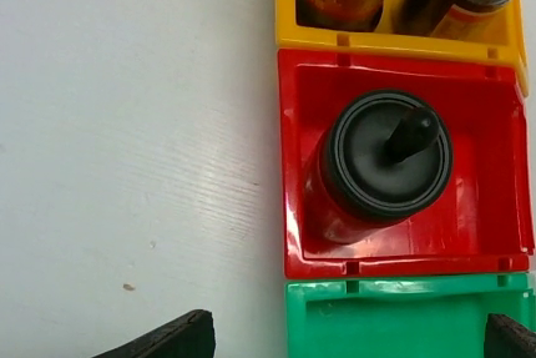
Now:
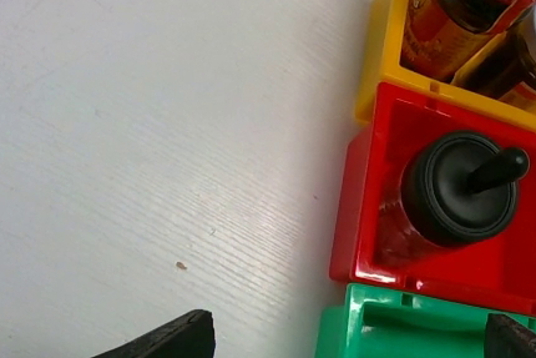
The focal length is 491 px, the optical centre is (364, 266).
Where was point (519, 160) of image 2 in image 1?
[425, 123]
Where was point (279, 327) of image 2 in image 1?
[244, 327]
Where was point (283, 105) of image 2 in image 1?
[199, 91]
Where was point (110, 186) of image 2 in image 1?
[35, 222]
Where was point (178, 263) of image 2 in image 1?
[125, 285]
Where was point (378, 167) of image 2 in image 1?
[294, 149]
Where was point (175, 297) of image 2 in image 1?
[129, 320]
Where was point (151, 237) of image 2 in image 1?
[90, 265]
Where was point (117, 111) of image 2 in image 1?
[22, 141]
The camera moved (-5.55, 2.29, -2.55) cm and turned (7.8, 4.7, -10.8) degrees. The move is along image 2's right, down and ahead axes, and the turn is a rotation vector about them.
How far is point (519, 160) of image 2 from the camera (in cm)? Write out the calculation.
Match in image 1: (425, 123)
Lens distortion: small
Corrected for the turn = (425, 123) rotated by (-7.8, -4.7, 10.8) degrees = (402, 203)
Parallax in x = 402 − 519 = -117 px
Pixels from centre = 402 − 364 = 38 px
Depth = (focal length × move right − pixels from centre × move ahead) / parallax = (491 × (-5.55) − 38 × (-2.55)) / (-117) = (-2725.05 − (-96.9)) / (-117) = -2628.15 / (-117) = 22.5 cm
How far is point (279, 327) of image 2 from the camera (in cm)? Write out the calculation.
Match in image 1: (244, 327)
Lens distortion: small
Corrected for the turn = (244, 327) rotated by (-7.8, -4.7, 10.8) degrees = (181, 370)
Parallax in x = 181 − 279 = -98 px
Pixels from centre = 181 − 364 = -183 px
Depth = (focal length × move right − pixels from centre × move ahead) / parallax = (491 × (-5.55) − (-183) × (-2.55)) / (-98) = (-2725.05 − 466.65) / (-98) = -3191.7 / (-98) = 32.6 cm
